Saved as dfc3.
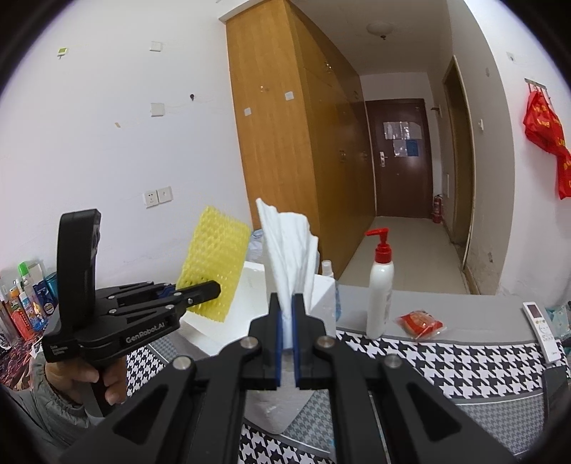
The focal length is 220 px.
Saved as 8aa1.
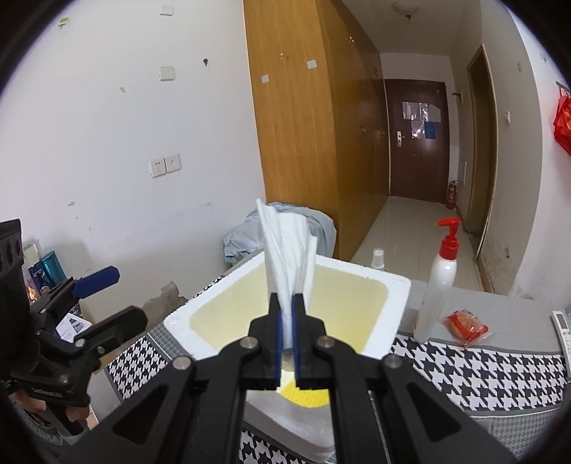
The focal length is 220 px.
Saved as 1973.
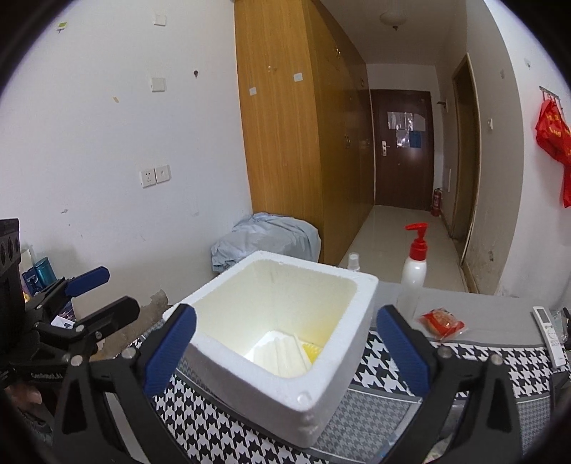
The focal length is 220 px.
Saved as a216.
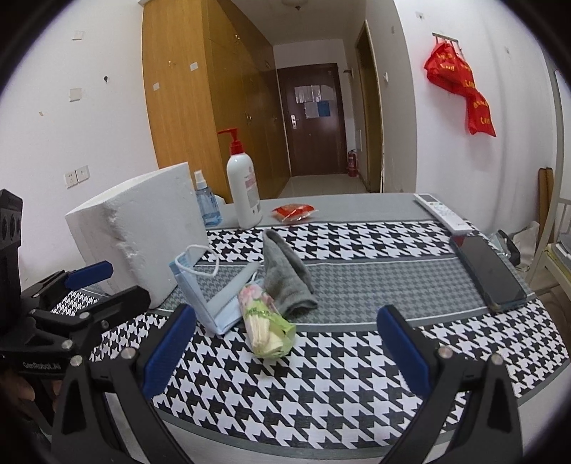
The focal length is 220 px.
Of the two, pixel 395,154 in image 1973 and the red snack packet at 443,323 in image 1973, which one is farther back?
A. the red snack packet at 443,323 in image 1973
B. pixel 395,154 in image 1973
B. pixel 395,154 in image 1973
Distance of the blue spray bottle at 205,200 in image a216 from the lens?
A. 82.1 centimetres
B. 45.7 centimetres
B. 45.7 centimetres
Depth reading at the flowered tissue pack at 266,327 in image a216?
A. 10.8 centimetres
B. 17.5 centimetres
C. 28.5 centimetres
B. 17.5 centimetres
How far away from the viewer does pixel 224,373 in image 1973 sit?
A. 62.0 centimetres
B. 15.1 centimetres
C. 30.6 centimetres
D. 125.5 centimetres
B. 15.1 centimetres
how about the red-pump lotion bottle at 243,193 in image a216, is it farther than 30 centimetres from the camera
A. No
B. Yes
B. Yes
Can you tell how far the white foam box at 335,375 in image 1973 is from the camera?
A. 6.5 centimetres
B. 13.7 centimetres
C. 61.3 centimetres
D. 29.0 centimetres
B. 13.7 centimetres
